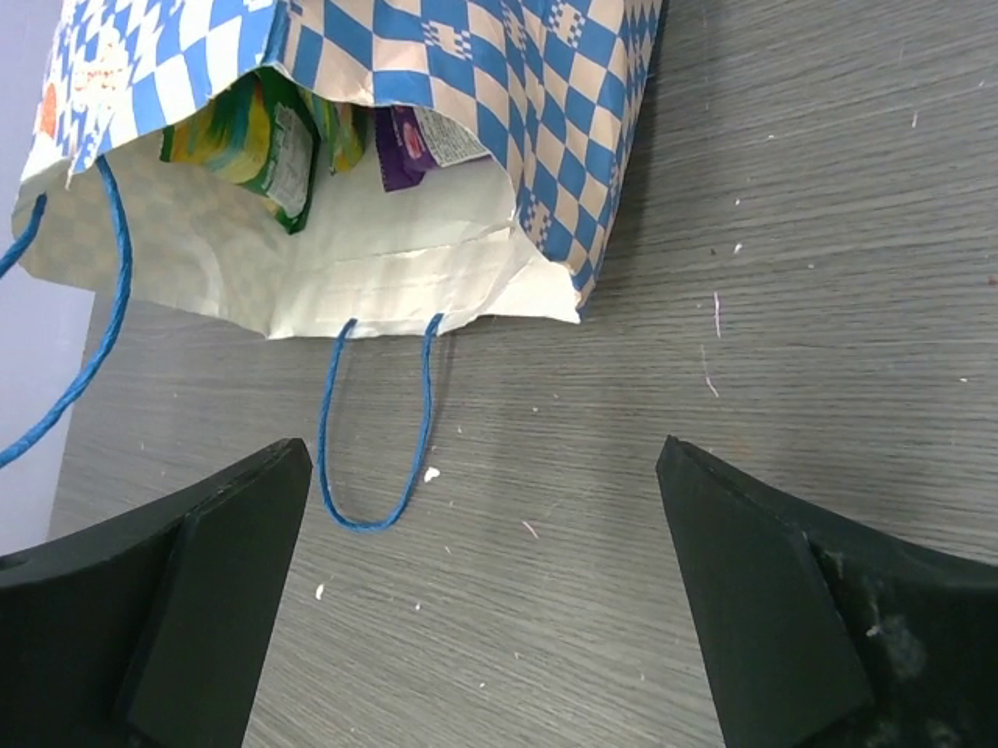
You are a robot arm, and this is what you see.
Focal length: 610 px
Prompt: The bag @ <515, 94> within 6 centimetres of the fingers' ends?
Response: no

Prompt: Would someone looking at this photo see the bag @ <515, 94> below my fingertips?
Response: no

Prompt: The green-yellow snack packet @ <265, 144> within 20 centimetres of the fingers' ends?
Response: no

